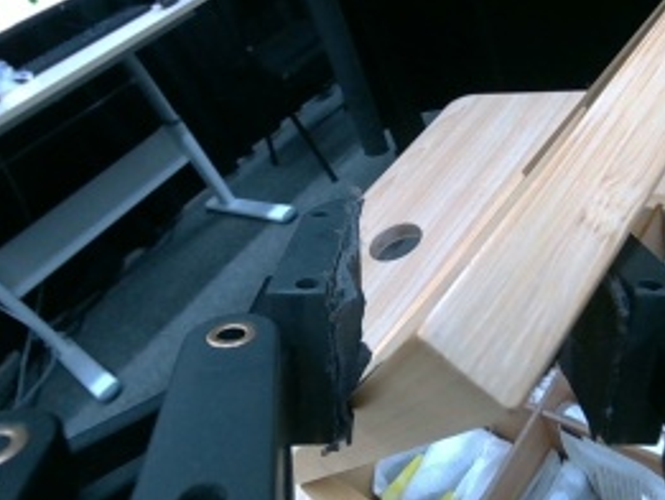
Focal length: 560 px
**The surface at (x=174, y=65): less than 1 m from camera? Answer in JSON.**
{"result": false}

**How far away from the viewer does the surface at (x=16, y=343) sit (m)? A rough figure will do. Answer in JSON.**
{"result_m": 2.0}

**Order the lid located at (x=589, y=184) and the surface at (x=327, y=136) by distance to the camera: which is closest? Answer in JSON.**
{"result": "lid located at (x=589, y=184)"}

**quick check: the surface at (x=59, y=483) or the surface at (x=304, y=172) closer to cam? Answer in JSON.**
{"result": "surface at (x=59, y=483)"}

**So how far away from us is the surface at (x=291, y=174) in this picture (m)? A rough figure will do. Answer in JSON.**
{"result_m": 2.2}

